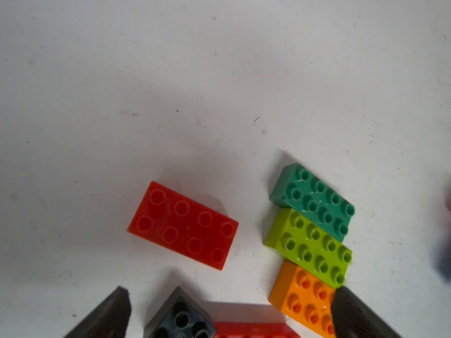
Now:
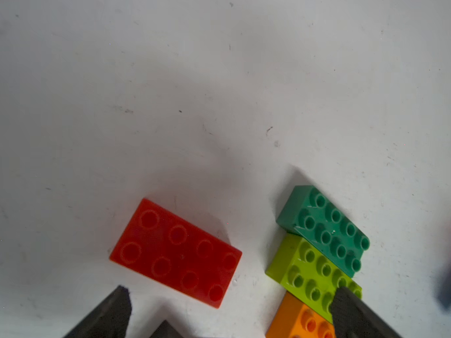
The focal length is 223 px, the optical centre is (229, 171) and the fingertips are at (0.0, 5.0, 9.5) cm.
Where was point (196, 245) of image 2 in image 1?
[197, 216]
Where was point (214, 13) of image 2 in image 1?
[200, 27]
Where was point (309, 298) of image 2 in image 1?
[302, 259]
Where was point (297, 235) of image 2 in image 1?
[288, 207]
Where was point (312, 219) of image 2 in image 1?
[299, 191]
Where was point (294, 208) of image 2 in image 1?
[283, 185]
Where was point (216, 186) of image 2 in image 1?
[212, 171]
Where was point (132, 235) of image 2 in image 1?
[145, 210]
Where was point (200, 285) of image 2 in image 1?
[203, 248]
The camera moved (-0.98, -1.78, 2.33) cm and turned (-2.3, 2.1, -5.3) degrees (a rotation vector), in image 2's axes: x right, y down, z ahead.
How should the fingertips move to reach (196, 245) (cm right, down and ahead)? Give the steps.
Match in image 1: (197, 216)
Lens distortion: small
With the camera's turn undone = (197, 216) rotated by (2.3, -2.1, 5.3) degrees = (185, 204)
Parallax in y = 204 - 245 = -41 px
Pixels from centre = 204 - 171 = 33 px
Depth = (focal length · move down - pixels from centre · move ahead) / parallax = (223 · (-1.78) - 33 · 2.33) / (-41) = (-396.94 - 76.89) / (-41) = -473.83 / (-41) = 11.6 cm
Right of the camera ≈ -1.7 cm
Down from the camera ≈ 3.6 cm
From the fingertips = (right, down, depth) - fingertips = (-1.7, 3.6, 11.6) - (0.0, 5.0, 9.5) = (-1.7, -1.4, 2.1) cm
Would the fingertips close on that exact spot? no
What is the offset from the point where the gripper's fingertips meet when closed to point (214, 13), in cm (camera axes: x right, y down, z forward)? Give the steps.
Match in image 1: (200, 27)
Lens distortion: small
With the camera's turn undone = (200, 27) rotated by (2.3, -2.1, 5.3) degrees = (205, 11)
Parallax in x = 205 - 214 = -9 px, too small to triangulate
Depth ≈ 15.8 cm
Right of the camera ≈ -1.1 cm
Down from the camera ≈ -10.5 cm
From the fingertips = (right, down, depth) - fingertips = (-1.1, -10.5, 15.8) - (0.0, 5.0, 9.5) = (-1.1, -15.5, 6.3) cm
Would the fingertips close on that exact spot? no
